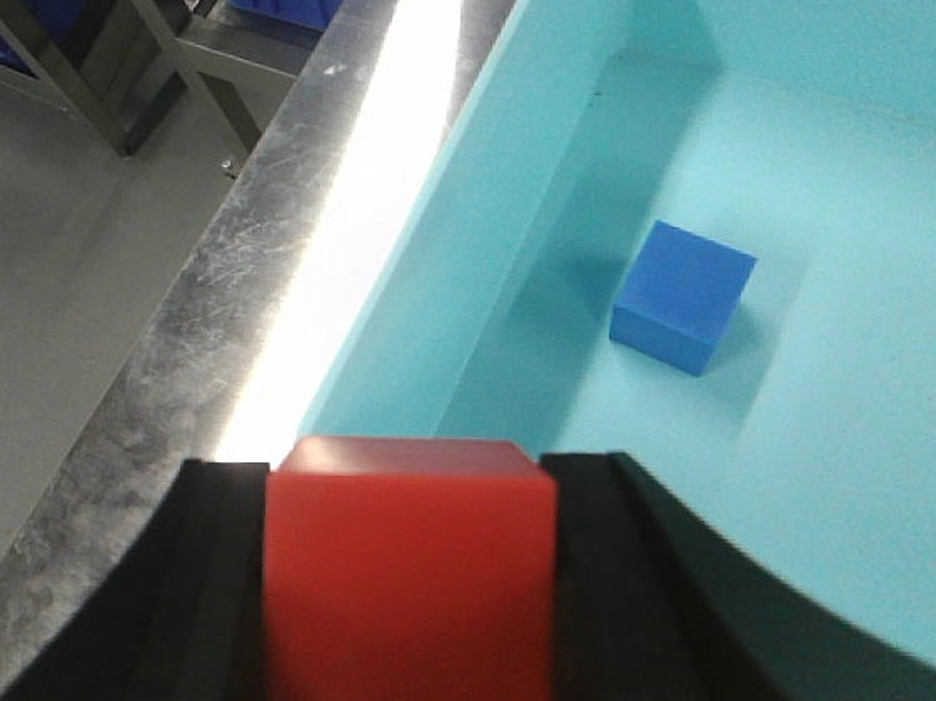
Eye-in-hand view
Prompt: If you convert top-origin pixel y to y-up coordinates using y' = height - y, which has the smaller y', the red cube at (411, 548) or the blue cube at (681, 291)?
Response: the red cube

Prompt: Hit the blue cube at (681, 291) sideways toward the farthest side edge of the frame. Which way is that, right or left?
Response: left

Prompt: In a mirrored copy of the camera image, which side of the red cube at (411, 548) would the blue cube at (681, 291) appear on: right or left?
Response: left

